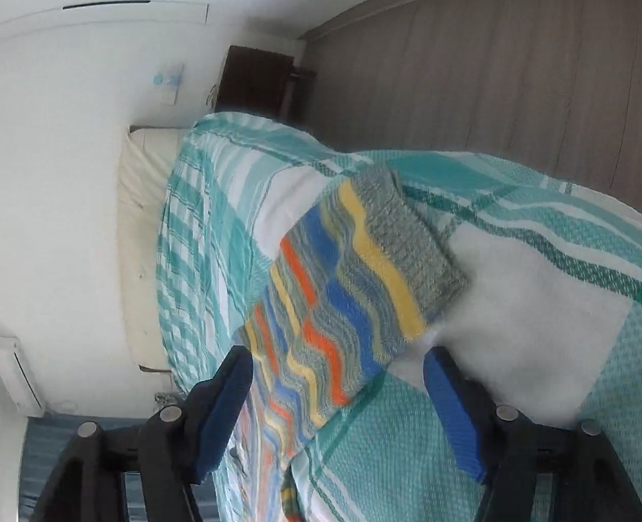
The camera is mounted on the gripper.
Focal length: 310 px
**Question:** For this image, determine the depth of point (342, 323). (in m)
**Answer:** 0.142 metres

**Question:** How much farther into the scene does point (111, 95) lie than point (439, 292)? (in m)
**Answer:** 1.144 metres

**Question:** From the camera, how far is point (142, 210)? (in m)
**Answer:** 1.457 metres

